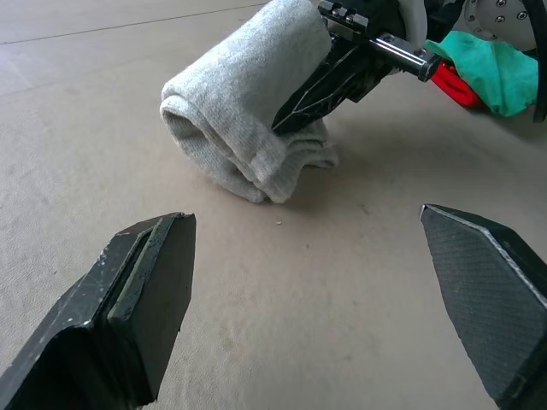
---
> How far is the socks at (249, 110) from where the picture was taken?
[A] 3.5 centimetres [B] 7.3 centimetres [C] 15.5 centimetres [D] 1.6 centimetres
[C]
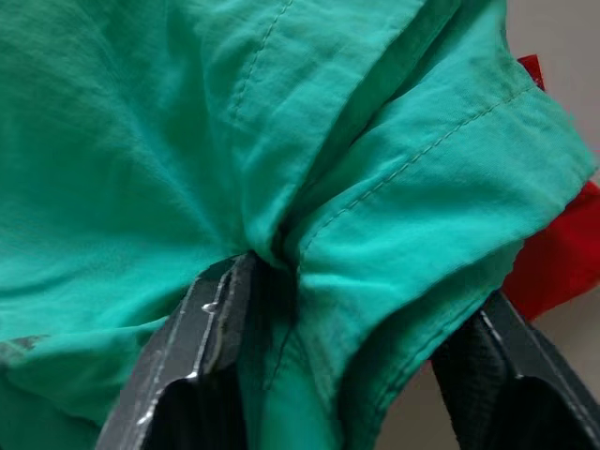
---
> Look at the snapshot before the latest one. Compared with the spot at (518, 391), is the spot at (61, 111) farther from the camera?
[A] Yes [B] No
[A]
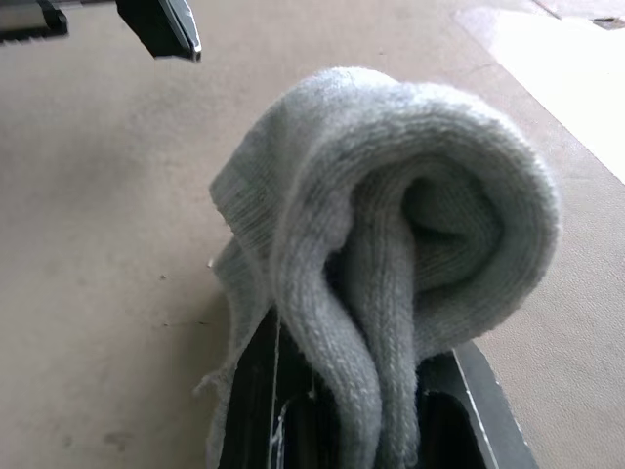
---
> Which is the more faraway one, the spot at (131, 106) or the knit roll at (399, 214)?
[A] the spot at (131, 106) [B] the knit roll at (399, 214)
[A]
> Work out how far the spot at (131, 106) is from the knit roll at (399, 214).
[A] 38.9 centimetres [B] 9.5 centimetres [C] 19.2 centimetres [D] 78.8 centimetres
[C]
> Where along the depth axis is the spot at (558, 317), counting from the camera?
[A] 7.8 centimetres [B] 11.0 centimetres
[B]
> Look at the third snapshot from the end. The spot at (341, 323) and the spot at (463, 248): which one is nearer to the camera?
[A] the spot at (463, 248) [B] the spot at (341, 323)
[A]
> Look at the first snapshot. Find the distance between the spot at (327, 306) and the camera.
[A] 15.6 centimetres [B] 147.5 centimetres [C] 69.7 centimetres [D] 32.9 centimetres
[A]
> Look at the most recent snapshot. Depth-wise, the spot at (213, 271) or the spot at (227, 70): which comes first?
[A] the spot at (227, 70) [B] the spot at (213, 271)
[B]
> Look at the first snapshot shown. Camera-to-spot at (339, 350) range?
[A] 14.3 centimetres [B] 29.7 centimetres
[A]
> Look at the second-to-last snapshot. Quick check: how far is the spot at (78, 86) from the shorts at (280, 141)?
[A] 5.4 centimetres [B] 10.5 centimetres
[A]
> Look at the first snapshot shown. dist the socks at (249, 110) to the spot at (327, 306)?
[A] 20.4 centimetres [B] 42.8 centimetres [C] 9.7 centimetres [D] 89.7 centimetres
[C]
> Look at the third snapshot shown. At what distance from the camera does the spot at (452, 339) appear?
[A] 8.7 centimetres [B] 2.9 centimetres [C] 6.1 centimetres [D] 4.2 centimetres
[C]
